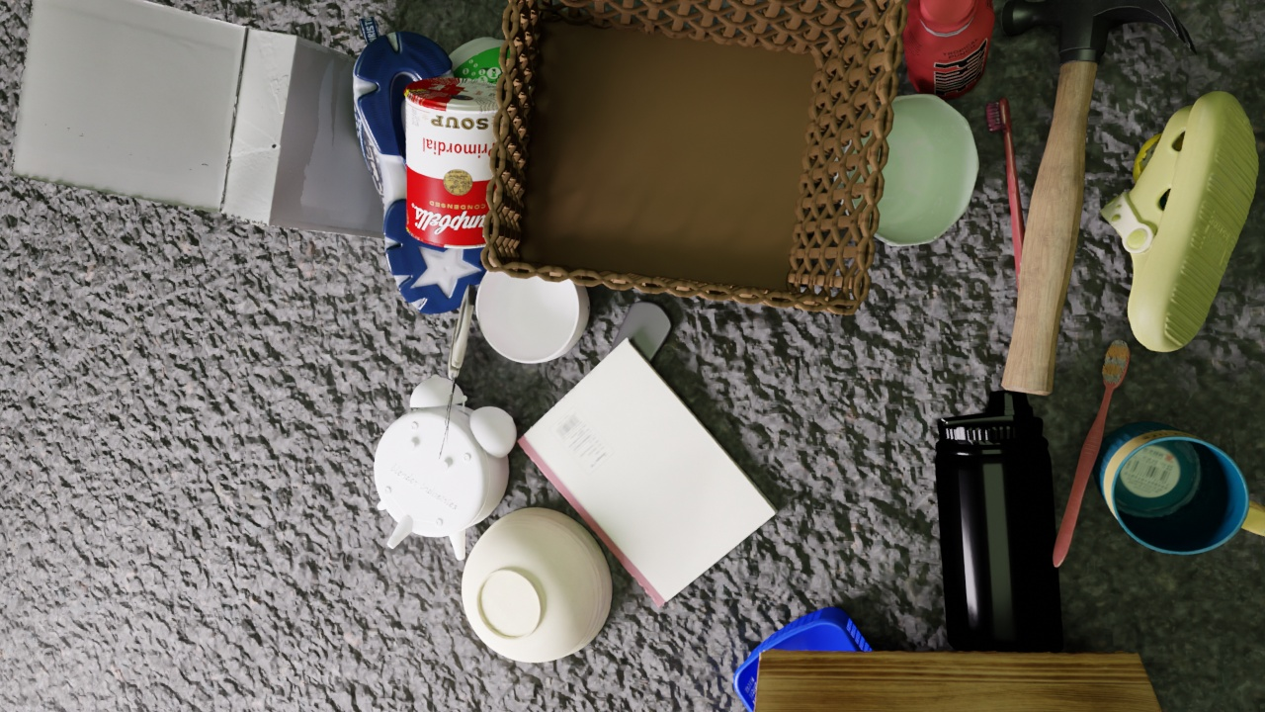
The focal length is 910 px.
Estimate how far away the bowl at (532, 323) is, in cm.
85.1
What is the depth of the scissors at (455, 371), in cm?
83.6
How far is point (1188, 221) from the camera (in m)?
0.634
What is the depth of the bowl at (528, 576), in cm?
86.3
